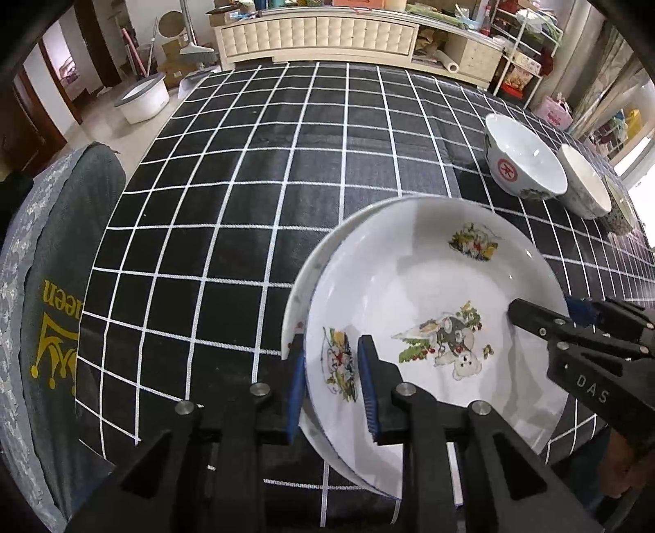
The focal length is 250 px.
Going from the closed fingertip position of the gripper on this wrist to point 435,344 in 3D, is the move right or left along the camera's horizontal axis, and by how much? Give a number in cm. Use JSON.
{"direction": "right", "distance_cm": 6.1}

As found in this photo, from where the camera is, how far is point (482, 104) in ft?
0.951

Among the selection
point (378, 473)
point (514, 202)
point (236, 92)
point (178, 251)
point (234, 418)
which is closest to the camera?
point (234, 418)

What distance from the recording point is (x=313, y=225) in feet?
0.617

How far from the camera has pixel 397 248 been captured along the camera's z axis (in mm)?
143

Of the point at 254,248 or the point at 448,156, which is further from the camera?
the point at 448,156

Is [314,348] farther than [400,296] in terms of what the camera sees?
No

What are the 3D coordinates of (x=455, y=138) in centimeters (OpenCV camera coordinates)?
(14.7, -16.3, 24.0)

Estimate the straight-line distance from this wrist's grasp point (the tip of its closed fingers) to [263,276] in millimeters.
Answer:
72

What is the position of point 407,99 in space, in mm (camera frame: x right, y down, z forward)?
(102, -237, 267)

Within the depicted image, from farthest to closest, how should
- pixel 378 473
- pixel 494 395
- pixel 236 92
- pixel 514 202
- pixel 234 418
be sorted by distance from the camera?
pixel 236 92, pixel 514 202, pixel 494 395, pixel 378 473, pixel 234 418

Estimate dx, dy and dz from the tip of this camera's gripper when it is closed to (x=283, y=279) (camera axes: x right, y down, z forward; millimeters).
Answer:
(-33, -32, 41)

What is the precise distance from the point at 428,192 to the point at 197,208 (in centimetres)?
20.6

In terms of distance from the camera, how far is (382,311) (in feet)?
0.447

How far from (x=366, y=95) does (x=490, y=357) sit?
1.057ft

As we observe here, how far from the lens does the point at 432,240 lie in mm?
150

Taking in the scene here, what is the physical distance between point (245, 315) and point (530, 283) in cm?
19.9

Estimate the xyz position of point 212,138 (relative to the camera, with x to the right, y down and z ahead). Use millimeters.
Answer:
(-134, -153, 228)

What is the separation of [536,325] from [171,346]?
0.244 meters

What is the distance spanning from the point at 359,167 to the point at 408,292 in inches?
5.07

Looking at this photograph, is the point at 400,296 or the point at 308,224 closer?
the point at 400,296

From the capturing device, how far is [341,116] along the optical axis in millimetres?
242

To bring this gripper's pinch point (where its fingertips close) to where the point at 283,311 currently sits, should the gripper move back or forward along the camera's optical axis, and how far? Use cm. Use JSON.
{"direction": "forward", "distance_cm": 3.3}

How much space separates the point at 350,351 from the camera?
12.0 centimetres

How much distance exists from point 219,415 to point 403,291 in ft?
0.378

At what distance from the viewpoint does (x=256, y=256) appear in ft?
0.582

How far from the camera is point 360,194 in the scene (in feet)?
0.658
